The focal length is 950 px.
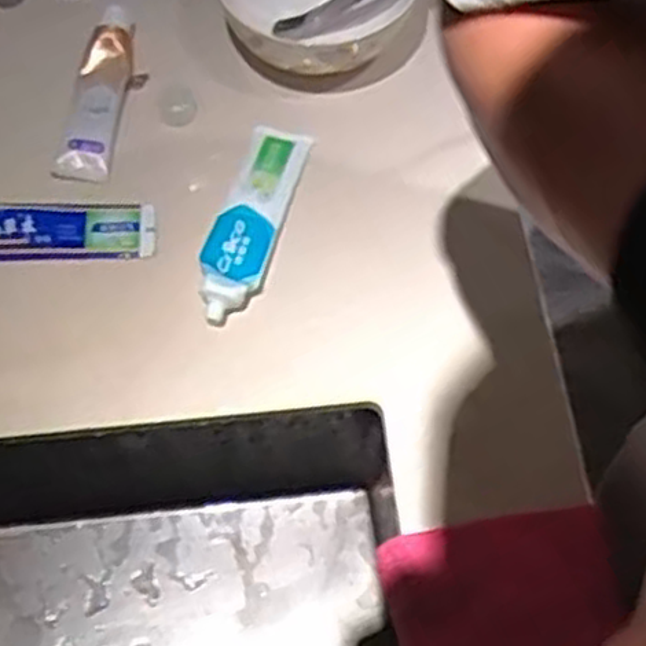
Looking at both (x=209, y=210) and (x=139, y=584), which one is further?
(x=139, y=584)

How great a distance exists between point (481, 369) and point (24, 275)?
0.328 metres

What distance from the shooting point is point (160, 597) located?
789 mm

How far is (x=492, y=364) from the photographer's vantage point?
632 millimetres

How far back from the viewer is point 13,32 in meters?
0.746

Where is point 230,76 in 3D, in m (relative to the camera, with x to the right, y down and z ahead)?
(-0.074, -0.196, 0.749)

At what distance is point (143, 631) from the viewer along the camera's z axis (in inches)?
30.67

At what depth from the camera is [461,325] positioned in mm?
643

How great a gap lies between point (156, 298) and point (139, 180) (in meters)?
0.097

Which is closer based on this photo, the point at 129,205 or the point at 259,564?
the point at 129,205

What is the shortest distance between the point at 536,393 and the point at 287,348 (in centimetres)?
16.9

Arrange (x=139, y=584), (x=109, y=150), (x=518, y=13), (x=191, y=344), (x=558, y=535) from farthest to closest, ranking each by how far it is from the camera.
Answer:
(x=139, y=584), (x=109, y=150), (x=191, y=344), (x=558, y=535), (x=518, y=13)

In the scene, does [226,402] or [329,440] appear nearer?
[226,402]

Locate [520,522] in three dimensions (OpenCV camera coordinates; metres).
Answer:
(0.120, 0.122, 0.587)

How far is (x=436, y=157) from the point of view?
2.324 ft

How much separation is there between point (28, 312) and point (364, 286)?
238 mm

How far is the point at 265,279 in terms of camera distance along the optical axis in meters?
0.653

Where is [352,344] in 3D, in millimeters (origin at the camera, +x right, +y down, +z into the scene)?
(20, 14, 642)

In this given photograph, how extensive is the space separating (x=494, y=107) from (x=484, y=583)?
0.329 meters

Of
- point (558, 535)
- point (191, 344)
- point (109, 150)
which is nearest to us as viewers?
point (558, 535)

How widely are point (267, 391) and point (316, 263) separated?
100 mm

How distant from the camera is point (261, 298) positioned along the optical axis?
0.650 meters

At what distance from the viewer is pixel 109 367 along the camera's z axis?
0.631 metres
